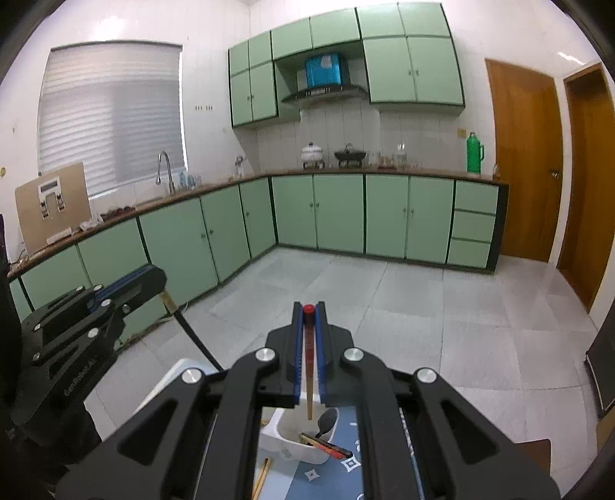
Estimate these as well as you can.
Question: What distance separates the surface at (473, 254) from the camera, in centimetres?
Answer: ~157.8 cm

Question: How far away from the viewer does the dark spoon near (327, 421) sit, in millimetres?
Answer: ~245 mm

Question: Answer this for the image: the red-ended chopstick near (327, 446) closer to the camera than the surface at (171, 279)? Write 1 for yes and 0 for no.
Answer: 1

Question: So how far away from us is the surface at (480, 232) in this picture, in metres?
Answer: ~1.485 m

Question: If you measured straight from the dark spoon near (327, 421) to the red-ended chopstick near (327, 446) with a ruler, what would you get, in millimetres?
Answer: ~75 mm

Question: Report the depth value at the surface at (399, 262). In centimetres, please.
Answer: ~195.4 cm

